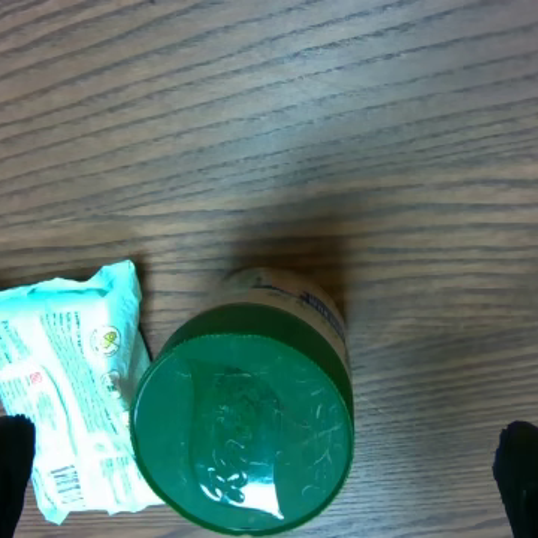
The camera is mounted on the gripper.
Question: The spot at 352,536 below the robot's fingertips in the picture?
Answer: Yep.

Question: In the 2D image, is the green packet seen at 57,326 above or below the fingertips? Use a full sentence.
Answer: The green packet seen at 57,326 appears above the fingertips in the 2D image.

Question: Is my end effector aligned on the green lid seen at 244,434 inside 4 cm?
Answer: yep

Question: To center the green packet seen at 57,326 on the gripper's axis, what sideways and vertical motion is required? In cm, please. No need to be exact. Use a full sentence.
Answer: In the gripper's own frame, pointing the fingers straight at the green packet seen at 57,326 calls for a shift of 9 cm left and 3 cm down.

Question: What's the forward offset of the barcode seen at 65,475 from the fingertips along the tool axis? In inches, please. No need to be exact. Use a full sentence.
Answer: Along the gripper's pointing direction, the barcode seen at 65,475 lies ahead of the fingertips by 4 in.

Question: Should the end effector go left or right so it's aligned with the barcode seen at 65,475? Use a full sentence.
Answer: For alignment with the barcode seen at 65,475, the direction of travel is left.

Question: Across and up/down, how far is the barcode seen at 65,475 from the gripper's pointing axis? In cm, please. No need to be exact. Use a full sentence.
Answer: The sideways and vertical offset from the gripper's axis to the barcode seen at 65,475 is 10 cm left and 11 cm down.

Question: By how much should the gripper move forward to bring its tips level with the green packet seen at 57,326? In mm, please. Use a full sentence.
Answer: For the fingertips to be even with the green packet seen at 57,326, the arm must advance 98 mm.

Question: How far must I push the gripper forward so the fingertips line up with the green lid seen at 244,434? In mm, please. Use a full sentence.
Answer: Measured along the approach axis, the fingertips are short of the green lid seen at 244,434 by 30 mm.

